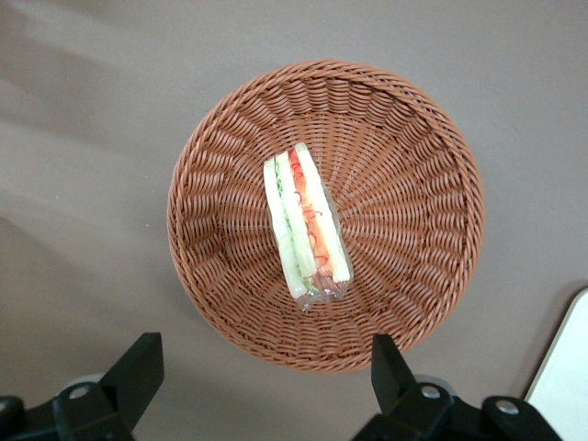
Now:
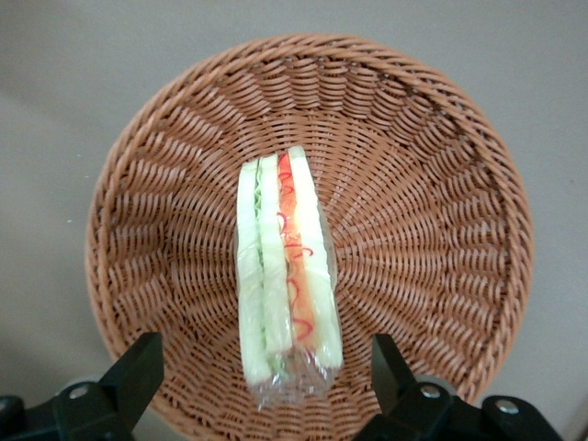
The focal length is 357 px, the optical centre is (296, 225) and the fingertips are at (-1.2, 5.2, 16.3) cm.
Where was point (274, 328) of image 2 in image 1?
[304, 262]
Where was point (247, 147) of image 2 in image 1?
[265, 149]
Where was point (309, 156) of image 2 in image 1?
[310, 148]
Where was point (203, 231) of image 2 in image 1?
[244, 215]
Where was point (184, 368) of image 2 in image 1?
[248, 314]
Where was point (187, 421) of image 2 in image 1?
[257, 347]
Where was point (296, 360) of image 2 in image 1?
[321, 279]
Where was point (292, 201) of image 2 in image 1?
[303, 182]
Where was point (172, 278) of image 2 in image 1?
[227, 253]
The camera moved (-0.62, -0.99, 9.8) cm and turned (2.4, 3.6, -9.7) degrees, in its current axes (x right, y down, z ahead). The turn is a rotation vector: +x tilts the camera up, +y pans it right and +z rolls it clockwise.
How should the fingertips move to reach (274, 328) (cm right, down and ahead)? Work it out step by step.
In image 1: (304, 262)
Lens distortion: small
Corrected for the turn = (304, 262) rotated by (-2.4, -3.6, 9.7) degrees = (274, 276)
Shift in y = 276 − 328 = -52 px
Pixels from centre = 276 − 225 = 51 px
Depth = (focal length × move down − pixels from centre × move ahead) ÷ shift = (357 × (-0.99) − 51 × 9.8) ÷ (-52) = (-353.43 − 499.8) ÷ (-52) = -853.23 ÷ (-52) = 16.4 cm
Right of the camera = (x − centre x) × depth ÷ focal length = (274 − 296) × 16.4 ÷ 357 = -1.0 cm
Down from the camera = (y − centre y) × depth ÷ focal length = (328 − 225) × 16.4 ÷ 357 = 4.7 cm
From the fingertips = (right, down, depth) − fingertips = (-1.0, 4.7, 16.4) − (-1.2, 5.2, 16.3) = (0.2, -0.5, 0.1) cm
Would closing now pinch that exact spot? yes
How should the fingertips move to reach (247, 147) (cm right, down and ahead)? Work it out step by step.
In image 1: (265, 149)
Lens distortion: small
Corrected for the turn = (265, 149) rotated by (-2.4, -3.6, 9.7) degrees = (255, 158)
Shift in y = 158 − 147 = 11 px
Pixels from centre = 158 − 225 = -67 px
Depth = (focal length × move down − pixels from centre × move ahead) ÷ shift = (357 × (-0.99) − (-67) × 9.8) ÷ 11 = (-353.43 − (-656.6)) ÷ 11 = 303.17 ÷ 11 = 27.6 cm
Right of the camera = (x − centre x) × depth ÷ focal length = (247 − 296) × 27.6 ÷ 357 = -3.8 cm
Down from the camera = (y − centre y) × depth ÷ focal length = (147 − 225) × 27.6 ÷ 357 = -6.0 cm
From the fingertips = (right, down, depth) − fingertips = (-3.8, -6.0, 27.6) − (-1.2, 5.2, 16.3) = (-2.6, -11.2, 11.3) cm
Would closing now pinch that exact spot? no
